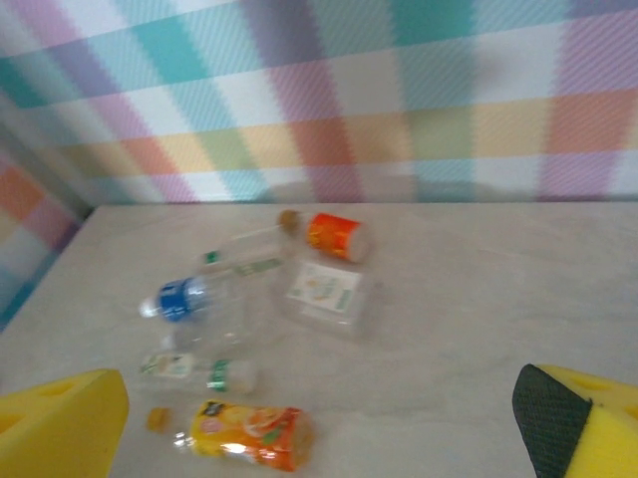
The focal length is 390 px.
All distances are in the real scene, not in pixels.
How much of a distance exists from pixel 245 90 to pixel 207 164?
0.642 feet

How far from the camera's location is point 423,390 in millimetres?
456

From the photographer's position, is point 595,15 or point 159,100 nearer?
point 595,15

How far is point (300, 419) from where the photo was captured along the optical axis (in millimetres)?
430

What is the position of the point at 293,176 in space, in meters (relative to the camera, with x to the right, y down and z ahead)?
(-0.036, -0.110, 0.680)

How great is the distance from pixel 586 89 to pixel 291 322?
466 mm

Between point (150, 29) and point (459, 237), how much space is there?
0.519 metres

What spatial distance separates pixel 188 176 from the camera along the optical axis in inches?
29.68

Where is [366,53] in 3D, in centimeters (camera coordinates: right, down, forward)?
(6.3, -22.8, 47.5)

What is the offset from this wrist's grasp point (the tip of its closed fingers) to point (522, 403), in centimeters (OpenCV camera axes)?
(4.7, 0.3, -0.3)

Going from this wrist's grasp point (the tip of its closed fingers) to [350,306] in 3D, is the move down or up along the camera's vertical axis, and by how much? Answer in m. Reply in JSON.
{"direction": "down", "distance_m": 0.048}

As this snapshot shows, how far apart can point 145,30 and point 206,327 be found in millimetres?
430

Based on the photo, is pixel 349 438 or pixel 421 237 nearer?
pixel 349 438

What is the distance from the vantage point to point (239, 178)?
0.721 metres

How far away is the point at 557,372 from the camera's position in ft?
0.275

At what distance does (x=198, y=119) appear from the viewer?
0.630 m

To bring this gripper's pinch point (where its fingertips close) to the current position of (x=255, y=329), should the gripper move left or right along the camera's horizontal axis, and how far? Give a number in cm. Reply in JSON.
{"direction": "left", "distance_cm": 8.7}

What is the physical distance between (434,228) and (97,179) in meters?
0.705

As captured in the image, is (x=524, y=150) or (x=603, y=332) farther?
(x=524, y=150)

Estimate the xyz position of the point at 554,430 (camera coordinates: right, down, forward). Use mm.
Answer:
(49, 39, 79)

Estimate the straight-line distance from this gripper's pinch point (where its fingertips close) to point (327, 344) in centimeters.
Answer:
44.7

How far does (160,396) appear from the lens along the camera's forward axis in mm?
549

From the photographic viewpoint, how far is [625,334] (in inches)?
16.96

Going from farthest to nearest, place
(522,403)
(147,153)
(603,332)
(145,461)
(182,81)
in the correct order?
(147,153), (182,81), (145,461), (603,332), (522,403)

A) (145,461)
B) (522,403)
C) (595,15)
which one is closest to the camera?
(522,403)

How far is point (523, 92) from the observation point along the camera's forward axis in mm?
464

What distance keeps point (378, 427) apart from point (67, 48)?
2.248 ft
